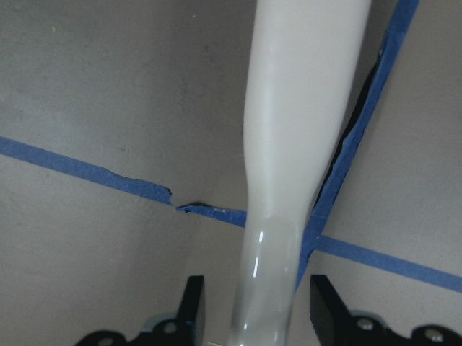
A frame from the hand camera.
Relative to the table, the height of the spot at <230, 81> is 0.0 in.
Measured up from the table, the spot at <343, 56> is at 2.0 in.
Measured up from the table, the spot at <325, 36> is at 2.0 in.
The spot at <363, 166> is 0.0 in above the table.
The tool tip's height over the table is 1.6 in.
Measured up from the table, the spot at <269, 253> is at 2.3 in.
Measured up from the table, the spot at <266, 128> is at 2.0 in.
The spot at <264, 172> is 2.0 in above the table.
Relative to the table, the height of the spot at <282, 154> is 2.1 in.
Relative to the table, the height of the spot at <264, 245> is 2.3 in.
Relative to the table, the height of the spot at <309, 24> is 2.0 in.
